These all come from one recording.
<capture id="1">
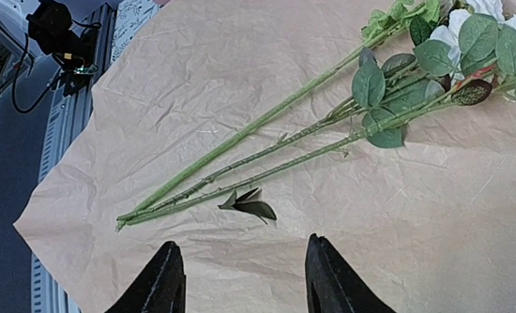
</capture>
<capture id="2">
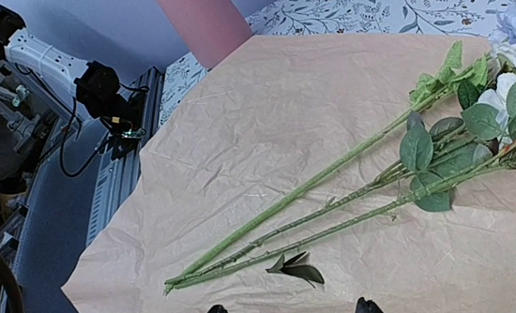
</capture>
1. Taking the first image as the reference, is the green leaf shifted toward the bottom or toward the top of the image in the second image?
Toward the bottom
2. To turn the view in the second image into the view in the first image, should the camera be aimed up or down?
Down
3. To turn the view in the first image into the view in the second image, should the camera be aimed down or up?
Up
